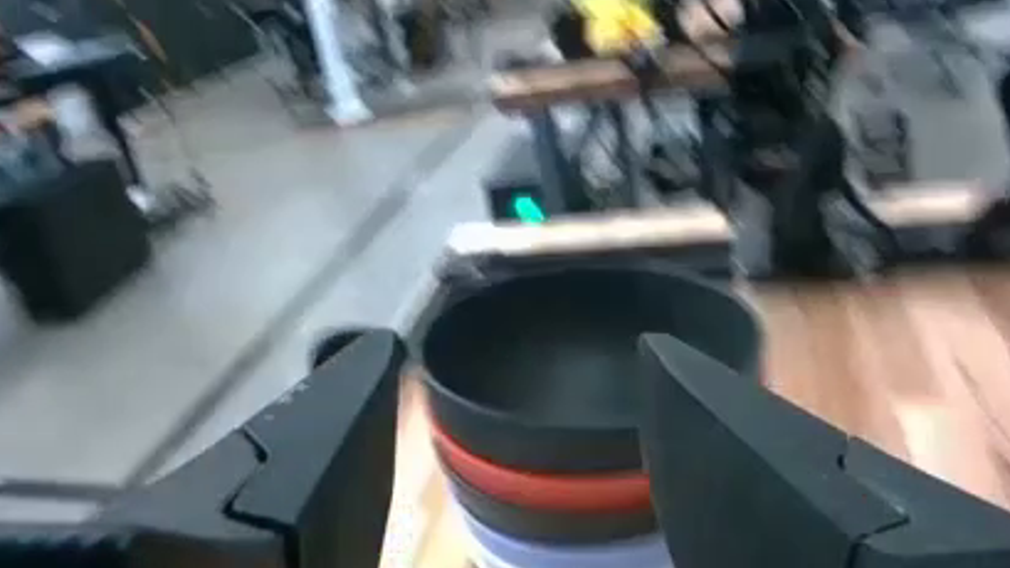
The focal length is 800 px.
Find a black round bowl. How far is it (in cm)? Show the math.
Pixel: (564, 527)
Edges: (454, 498), (641, 535)
Size in pixels = √((641 - 454)² + (535 - 498)²) = 191 px
True size ≈ 8.0 cm
Distance from the camera = focal length × true size / size in pixels = 800 × 8.0 / 191 = 33.5 cm
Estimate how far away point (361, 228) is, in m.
3.96
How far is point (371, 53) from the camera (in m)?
5.71
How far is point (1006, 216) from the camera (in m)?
0.72
